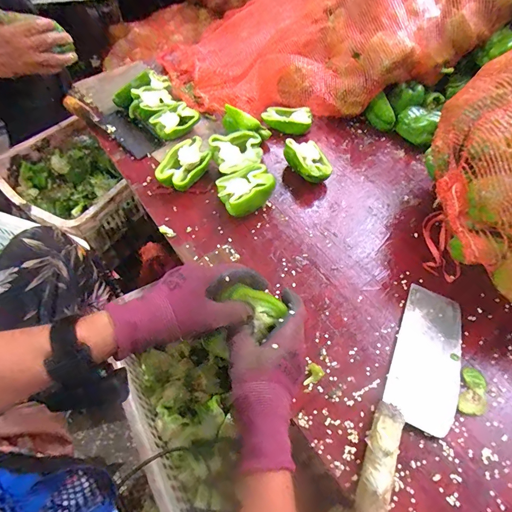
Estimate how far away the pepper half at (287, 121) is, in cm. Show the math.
Opposite edges: (261, 118), (313, 119)
Real span: about 11.8 cm
Span in the image = sqrt((313 - 261)^2 + (119 - 118)^2) = 52 px
Focal length: about 350 px
Distance = focal length * real span / span in the image = 350 * 11.8 / 52 = 79.4 cm
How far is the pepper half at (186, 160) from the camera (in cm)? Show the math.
Opposite edges: (159, 183), (202, 140)
Real span: about 11.9 cm
Span in the image = sqrt((202 - 159)^2 + (183 - 140)^2) = 61 px
Distance = focal length * real span / span in the image = 350 * 11.9 / 61 = 68.3 cm
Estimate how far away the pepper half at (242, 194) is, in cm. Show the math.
Opposite edges: (220, 200), (275, 178)
Real span: about 10.8 cm
Span in the image = sqrt((275 - 220)^2 + (200 - 178)^2) = 59 px
Distance = focal length * real span / span in the image = 350 * 10.8 / 59 = 64.1 cm
